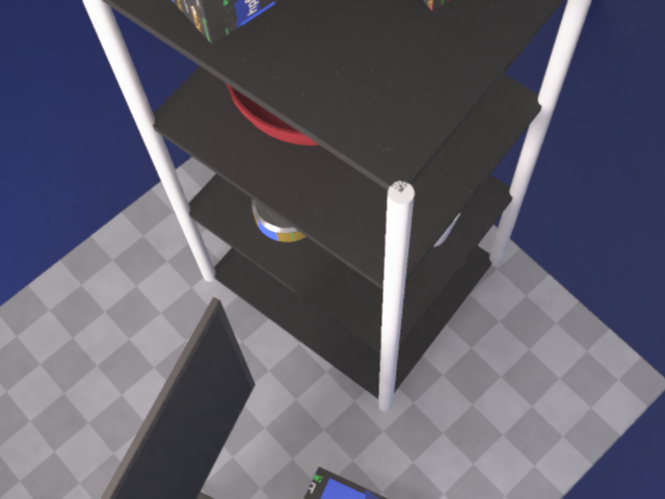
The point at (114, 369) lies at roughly 4 feet from the camera.
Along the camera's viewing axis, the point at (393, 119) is 2 feet out.
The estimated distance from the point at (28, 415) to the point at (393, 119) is 3 feet.
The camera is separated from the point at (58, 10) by 9 feet.
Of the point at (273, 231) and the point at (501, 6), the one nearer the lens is the point at (501, 6).
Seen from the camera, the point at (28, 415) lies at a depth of 4 feet.
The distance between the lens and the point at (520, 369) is 4 feet.
